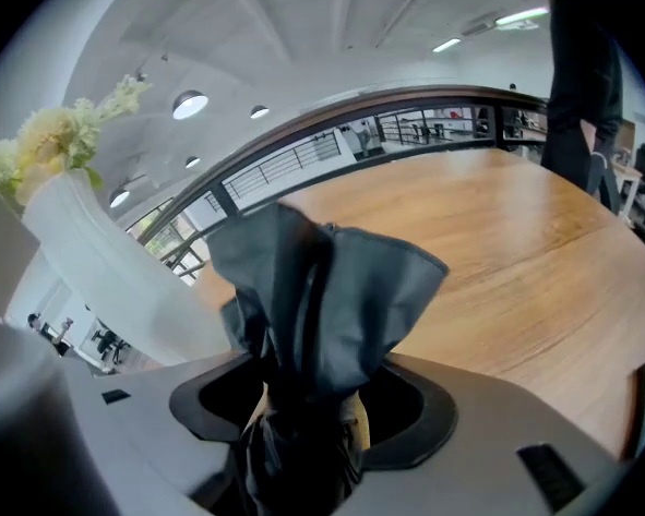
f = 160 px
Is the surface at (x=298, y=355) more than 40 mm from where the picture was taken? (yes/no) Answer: yes
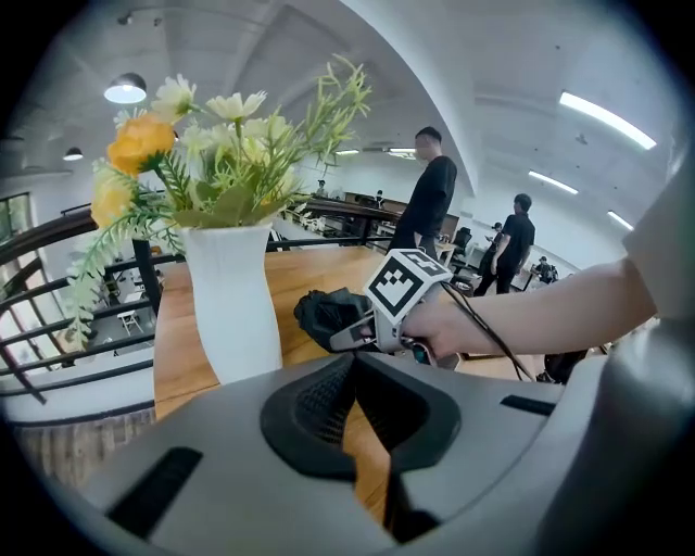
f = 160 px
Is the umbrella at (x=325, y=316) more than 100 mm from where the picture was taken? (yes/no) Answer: yes
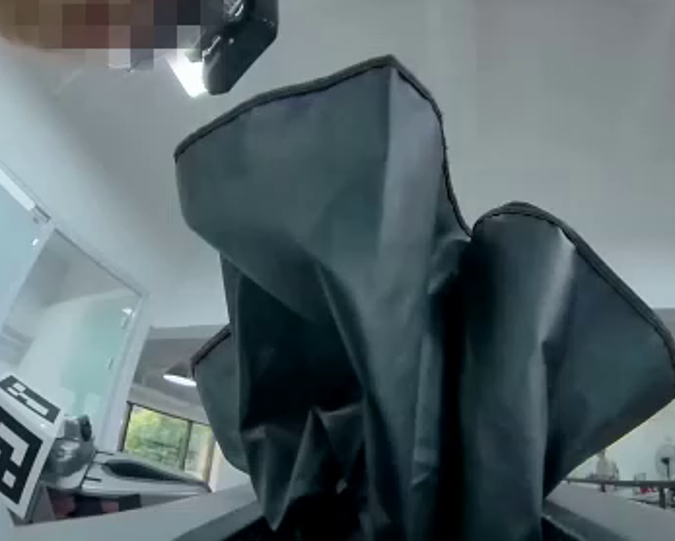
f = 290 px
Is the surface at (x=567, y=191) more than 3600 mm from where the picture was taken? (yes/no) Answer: no
